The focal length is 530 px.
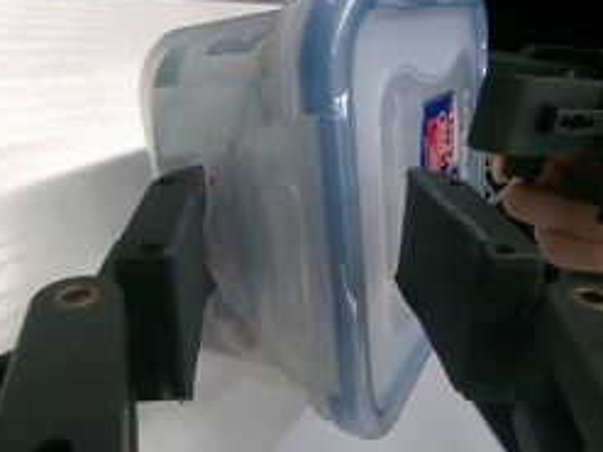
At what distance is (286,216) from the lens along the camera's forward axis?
10.8cm

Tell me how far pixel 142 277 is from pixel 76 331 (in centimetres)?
1.6

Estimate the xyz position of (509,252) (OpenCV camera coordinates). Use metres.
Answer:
(0.030, 0.004, 0.078)

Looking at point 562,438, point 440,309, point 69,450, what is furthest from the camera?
point 440,309

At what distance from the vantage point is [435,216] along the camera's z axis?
92mm

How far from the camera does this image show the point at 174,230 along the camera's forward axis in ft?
0.279

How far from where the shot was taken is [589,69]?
0.737ft

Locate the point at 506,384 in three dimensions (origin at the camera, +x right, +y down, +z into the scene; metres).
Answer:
(0.033, 0.026, 0.087)

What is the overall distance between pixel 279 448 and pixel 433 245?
1.126 feet

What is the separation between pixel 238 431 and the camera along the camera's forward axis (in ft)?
1.226

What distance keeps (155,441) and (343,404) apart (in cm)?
24.2

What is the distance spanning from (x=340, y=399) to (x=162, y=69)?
0.092 m

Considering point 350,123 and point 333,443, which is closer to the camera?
point 350,123

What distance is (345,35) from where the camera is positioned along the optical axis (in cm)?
9.4

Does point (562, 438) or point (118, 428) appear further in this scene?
point (562, 438)

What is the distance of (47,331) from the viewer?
2.53 inches

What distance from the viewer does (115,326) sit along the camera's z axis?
0.066 m

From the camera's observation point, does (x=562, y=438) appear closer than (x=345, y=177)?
Yes

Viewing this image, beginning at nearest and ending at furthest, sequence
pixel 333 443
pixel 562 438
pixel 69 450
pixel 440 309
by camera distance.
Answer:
1. pixel 69 450
2. pixel 562 438
3. pixel 440 309
4. pixel 333 443

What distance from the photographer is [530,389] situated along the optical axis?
0.265 feet

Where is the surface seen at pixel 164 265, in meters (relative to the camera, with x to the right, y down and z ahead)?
(-0.021, 0.006, 0.078)

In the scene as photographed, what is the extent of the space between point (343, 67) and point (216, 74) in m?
0.034
